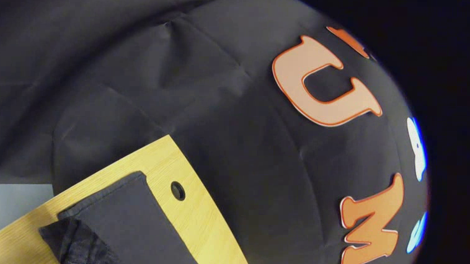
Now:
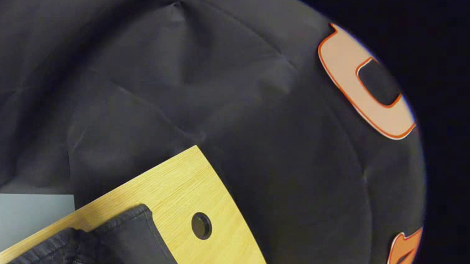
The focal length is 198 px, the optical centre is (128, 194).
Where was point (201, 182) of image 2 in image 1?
[174, 160]
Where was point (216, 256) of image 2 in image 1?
[191, 214]
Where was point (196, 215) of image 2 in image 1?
[173, 183]
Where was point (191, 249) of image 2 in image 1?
[173, 205]
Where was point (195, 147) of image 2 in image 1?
[168, 136]
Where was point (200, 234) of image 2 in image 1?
[177, 196]
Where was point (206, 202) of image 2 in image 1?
[178, 175]
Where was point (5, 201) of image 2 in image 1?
out of view
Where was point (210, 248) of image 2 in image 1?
[186, 207]
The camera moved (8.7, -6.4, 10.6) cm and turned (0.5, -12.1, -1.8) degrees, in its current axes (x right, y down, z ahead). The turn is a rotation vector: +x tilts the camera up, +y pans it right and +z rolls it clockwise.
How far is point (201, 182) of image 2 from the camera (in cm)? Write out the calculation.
Match in image 1: (174, 160)
Lens distortion: too large to triangulate
Depth by eye: about 37.2 cm
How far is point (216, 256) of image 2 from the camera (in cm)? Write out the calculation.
Match in image 1: (191, 214)
Lens distortion: too large to triangulate
Depth by eye: about 32.2 cm
